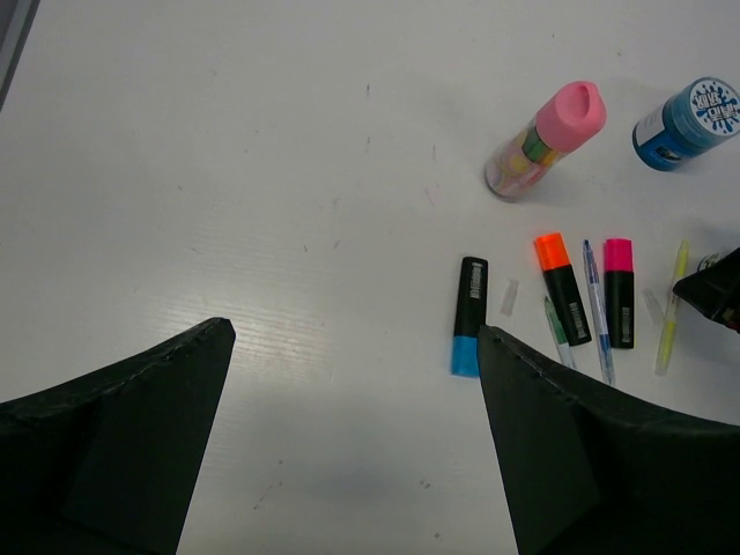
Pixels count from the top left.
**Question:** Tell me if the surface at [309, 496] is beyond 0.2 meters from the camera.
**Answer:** Yep

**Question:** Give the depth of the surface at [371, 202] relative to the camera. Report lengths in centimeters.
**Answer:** Around 41.0 centimeters

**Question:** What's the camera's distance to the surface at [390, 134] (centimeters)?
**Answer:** Around 42.8 centimeters

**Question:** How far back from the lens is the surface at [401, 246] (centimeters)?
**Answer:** Around 40.7 centimeters

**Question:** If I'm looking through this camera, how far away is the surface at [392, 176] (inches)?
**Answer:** Around 16.5 inches

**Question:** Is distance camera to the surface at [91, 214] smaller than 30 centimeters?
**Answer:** Nope

